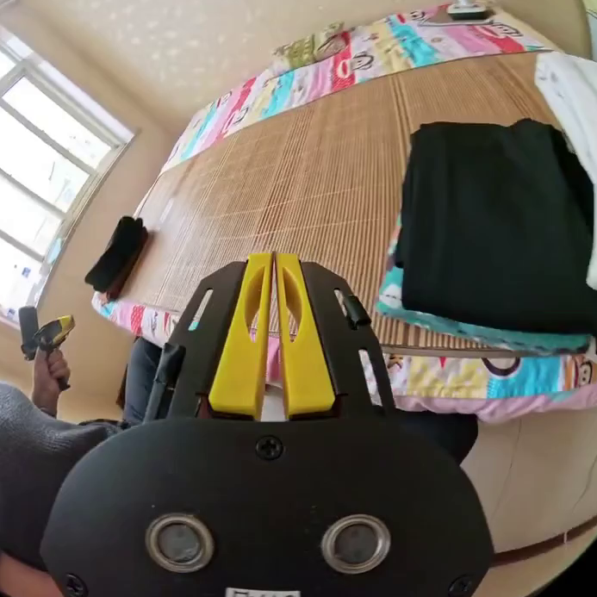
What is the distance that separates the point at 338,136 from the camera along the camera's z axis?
1.979 ft

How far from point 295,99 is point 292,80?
0.268 metres

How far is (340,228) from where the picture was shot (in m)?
0.501

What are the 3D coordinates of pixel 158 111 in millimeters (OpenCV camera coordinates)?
(-1265, -1702, 1538)

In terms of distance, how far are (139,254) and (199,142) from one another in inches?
31.43

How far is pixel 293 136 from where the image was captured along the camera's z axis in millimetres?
715

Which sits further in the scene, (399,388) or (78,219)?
(78,219)

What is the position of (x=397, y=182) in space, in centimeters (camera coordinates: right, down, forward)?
(22.2, -24.2, 46.4)

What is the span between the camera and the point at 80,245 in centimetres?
134.0

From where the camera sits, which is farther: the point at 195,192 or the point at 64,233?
the point at 64,233

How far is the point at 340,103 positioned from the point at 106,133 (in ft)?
7.317

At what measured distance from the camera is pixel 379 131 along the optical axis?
0.533m

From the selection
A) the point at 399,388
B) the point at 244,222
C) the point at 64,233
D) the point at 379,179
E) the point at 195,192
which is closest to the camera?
the point at 399,388

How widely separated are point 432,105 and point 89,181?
2429mm

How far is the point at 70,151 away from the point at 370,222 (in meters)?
2.464

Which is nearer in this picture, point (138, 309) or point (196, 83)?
point (138, 309)

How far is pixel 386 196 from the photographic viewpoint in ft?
1.537

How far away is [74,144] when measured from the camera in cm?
121.1

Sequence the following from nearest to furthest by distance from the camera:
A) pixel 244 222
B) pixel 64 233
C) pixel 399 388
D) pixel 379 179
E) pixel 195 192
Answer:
pixel 399 388 < pixel 379 179 < pixel 244 222 < pixel 195 192 < pixel 64 233

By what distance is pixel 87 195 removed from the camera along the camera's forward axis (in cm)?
136.4

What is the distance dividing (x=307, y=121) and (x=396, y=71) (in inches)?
15.40

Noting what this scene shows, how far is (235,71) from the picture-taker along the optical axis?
1.183 meters

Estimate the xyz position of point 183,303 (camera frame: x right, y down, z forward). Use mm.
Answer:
(-348, 23, 682)
